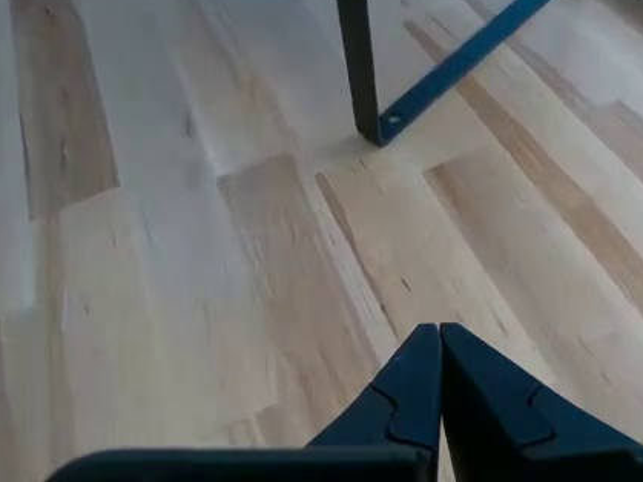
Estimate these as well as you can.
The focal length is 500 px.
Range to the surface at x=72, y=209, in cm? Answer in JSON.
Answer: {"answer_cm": 26.3}
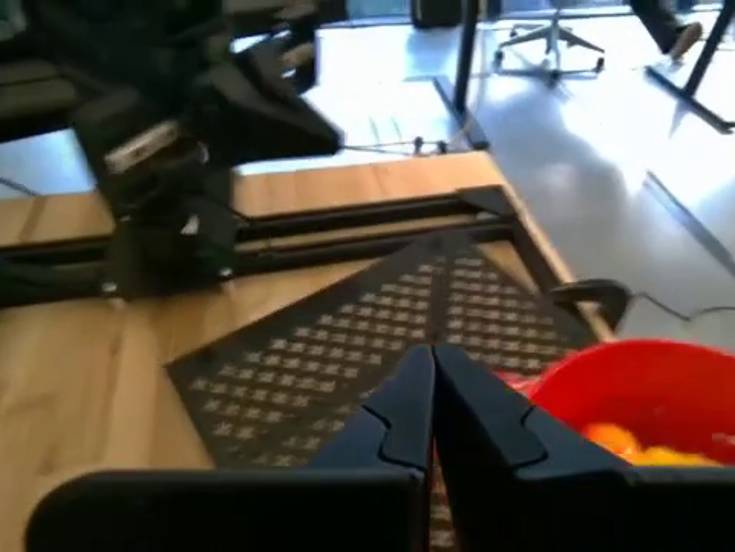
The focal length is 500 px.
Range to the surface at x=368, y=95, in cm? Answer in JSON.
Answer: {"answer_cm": 264.0}
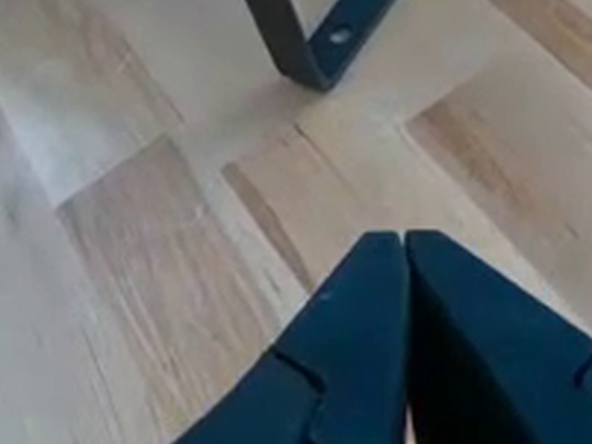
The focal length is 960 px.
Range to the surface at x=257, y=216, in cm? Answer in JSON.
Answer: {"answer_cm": 25.3}
